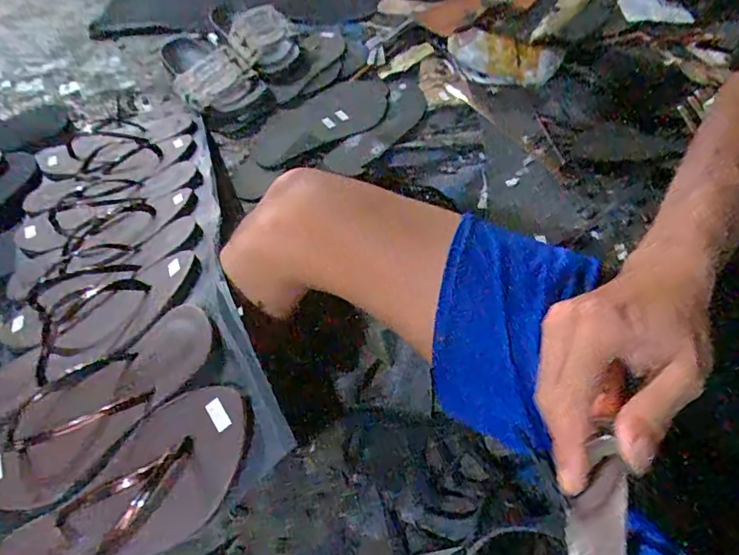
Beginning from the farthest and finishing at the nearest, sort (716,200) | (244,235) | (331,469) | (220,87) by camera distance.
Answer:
(220,87)
(331,469)
(244,235)
(716,200)

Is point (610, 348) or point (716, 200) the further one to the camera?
point (716, 200)

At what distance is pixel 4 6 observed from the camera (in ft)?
3.59

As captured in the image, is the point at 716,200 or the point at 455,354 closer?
the point at 716,200

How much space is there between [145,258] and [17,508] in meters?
0.25

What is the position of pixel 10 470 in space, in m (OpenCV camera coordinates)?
(-0.304, 0.163, 0.436)

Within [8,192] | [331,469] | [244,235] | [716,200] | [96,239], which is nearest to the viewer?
[716,200]

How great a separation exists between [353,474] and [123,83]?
749mm

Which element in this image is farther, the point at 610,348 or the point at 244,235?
the point at 244,235

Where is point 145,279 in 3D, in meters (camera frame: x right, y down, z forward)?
(-0.223, 0.002, 0.513)

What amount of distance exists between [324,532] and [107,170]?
0.55 meters

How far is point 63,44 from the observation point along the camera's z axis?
863 millimetres

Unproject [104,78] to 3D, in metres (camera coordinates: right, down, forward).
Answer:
(-0.455, -0.341, 0.884)

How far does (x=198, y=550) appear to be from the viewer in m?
0.50

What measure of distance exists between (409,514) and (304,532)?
0.348ft

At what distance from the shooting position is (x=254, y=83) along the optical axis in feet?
2.69

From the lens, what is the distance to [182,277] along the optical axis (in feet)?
1.62

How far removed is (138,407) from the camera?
0.42 metres

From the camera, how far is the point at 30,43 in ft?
2.79

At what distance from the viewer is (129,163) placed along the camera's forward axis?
2.370ft

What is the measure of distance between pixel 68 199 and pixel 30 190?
89 mm

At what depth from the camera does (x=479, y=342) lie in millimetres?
480

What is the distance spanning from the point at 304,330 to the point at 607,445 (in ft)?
1.06
